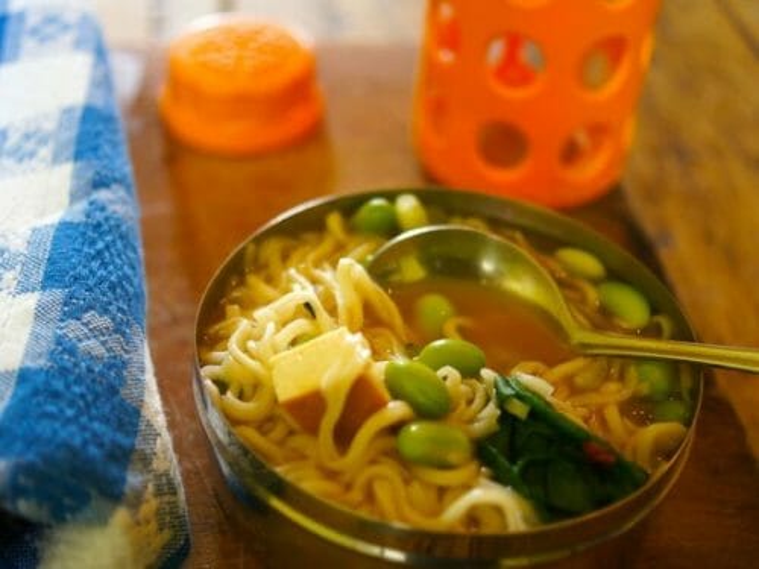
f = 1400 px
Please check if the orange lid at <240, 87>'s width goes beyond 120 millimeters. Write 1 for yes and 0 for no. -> 0
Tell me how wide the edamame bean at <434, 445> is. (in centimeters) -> Around 1.0 centimeters
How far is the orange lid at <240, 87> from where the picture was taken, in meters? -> Around 0.472 meters
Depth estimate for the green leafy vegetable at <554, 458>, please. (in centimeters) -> Around 32.3 centimeters
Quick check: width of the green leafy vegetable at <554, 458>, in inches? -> Around 0.8 inches
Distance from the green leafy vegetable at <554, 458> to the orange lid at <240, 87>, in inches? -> Around 8.0 inches
